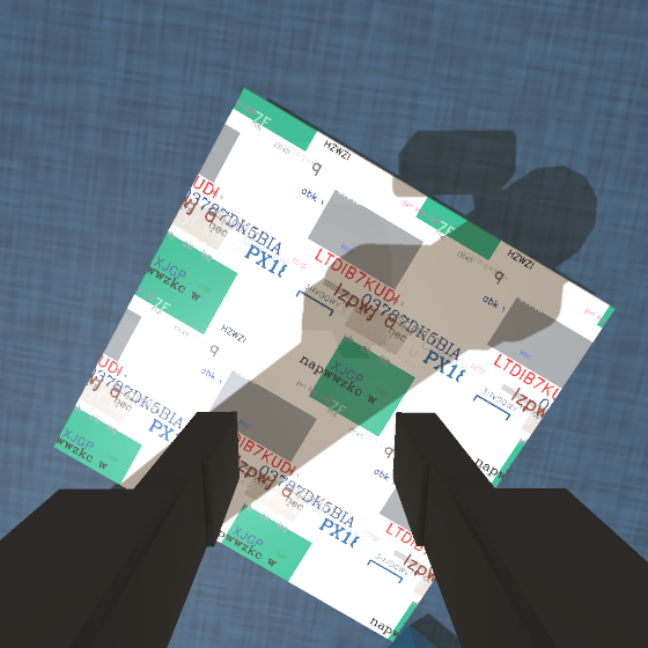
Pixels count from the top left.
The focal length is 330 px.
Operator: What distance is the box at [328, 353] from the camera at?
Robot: 16.7 cm
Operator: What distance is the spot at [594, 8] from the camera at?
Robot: 17.4 cm
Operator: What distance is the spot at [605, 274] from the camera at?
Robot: 18.4 cm
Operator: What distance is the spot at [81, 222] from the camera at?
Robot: 19.0 cm
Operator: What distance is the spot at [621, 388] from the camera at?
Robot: 18.8 cm
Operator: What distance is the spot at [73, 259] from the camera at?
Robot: 19.2 cm
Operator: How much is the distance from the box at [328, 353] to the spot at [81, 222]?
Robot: 16.0 cm
